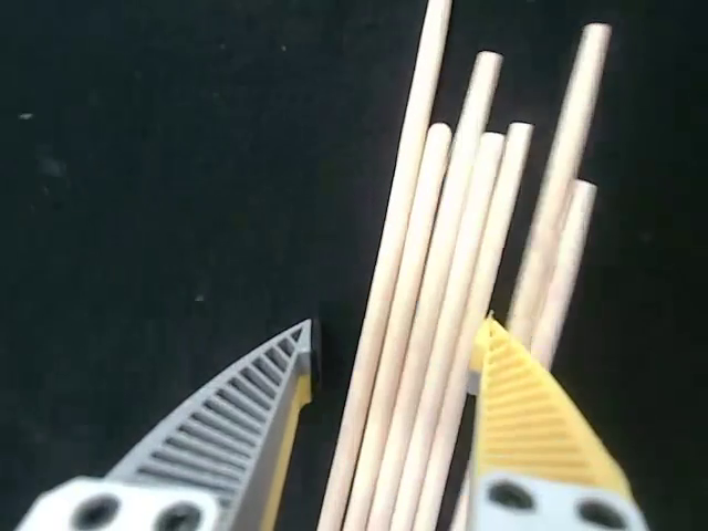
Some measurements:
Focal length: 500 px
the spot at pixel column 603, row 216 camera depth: 121 mm
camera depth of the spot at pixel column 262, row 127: 124 mm
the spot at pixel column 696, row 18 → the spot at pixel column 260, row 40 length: 102 mm
